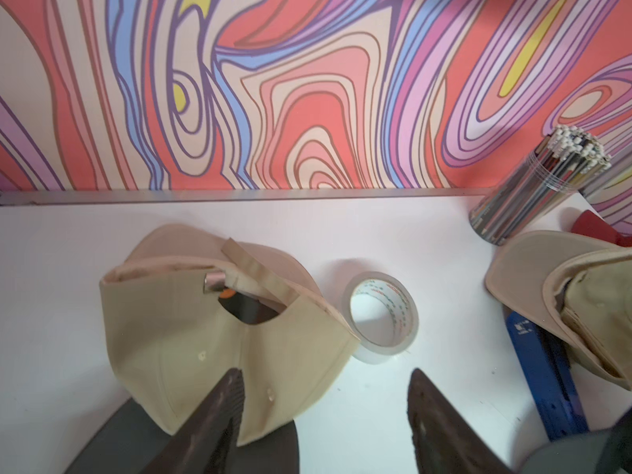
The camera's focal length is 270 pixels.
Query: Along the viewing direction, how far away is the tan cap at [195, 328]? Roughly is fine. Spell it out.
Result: Twenty-five centimetres
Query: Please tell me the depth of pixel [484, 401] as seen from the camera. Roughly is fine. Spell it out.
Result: Thirty-three centimetres
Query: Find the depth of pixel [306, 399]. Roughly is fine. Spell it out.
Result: Twenty-three centimetres
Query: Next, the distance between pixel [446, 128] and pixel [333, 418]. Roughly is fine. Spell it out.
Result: Forty-four centimetres
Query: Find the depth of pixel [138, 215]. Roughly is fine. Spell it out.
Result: Thirty-seven centimetres
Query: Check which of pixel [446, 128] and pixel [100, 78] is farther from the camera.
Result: Pixel [446, 128]
